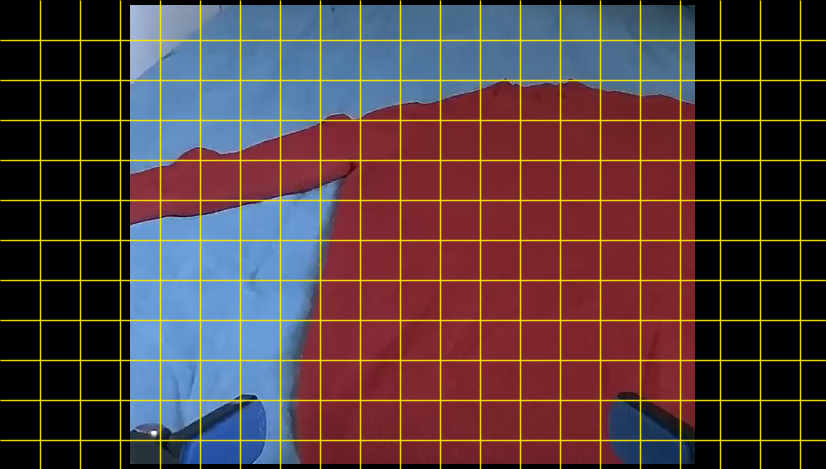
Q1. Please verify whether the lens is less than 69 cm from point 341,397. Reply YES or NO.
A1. YES.

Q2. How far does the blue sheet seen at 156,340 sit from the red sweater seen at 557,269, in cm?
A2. About 33.4 cm.

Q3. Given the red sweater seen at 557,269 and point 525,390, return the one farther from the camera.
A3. The red sweater seen at 557,269.

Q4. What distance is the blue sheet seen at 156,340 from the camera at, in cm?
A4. About 39.3 cm.

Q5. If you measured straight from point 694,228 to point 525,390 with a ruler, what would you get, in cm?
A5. About 24.1 cm.

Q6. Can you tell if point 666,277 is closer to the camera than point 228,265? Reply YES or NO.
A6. YES.

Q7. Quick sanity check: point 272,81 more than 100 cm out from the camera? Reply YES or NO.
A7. NO.

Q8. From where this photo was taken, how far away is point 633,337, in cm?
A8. About 35.2 cm.

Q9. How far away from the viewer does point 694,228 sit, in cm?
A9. About 43.5 cm.

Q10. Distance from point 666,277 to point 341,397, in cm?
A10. About 27.1 cm.

